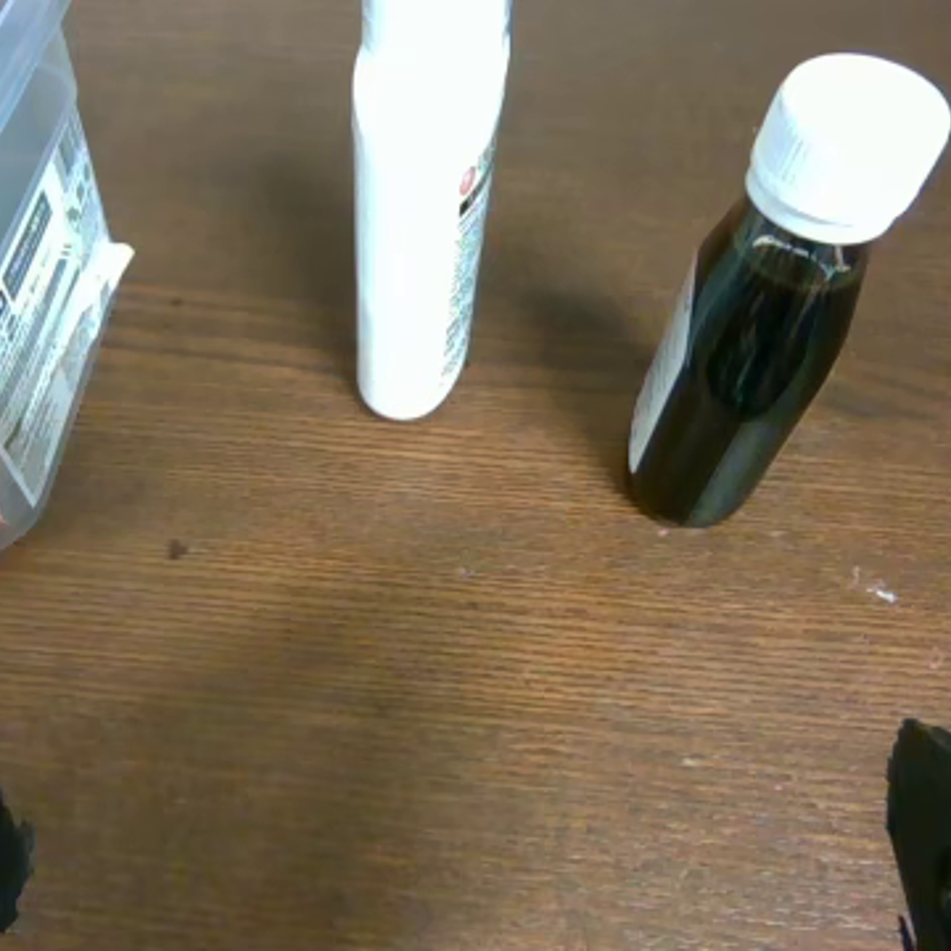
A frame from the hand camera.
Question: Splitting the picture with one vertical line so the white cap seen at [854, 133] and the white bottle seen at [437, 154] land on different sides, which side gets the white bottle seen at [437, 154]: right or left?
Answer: left

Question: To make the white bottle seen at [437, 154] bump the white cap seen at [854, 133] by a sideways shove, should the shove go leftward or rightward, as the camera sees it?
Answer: rightward

